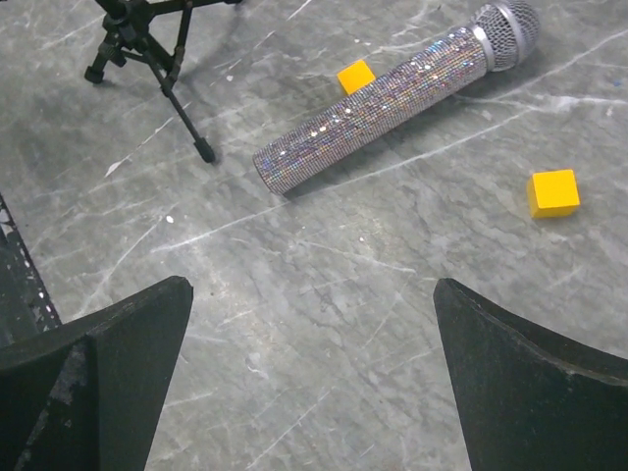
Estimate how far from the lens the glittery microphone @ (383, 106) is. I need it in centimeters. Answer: 30.7 centimeters
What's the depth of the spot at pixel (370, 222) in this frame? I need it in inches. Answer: 13.0 inches
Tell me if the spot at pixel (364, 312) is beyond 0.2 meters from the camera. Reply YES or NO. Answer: YES
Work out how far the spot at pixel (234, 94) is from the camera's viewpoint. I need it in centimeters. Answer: 39.4 centimeters
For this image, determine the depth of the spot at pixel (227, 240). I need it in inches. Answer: 14.1 inches
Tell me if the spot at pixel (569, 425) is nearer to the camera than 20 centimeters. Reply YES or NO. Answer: YES
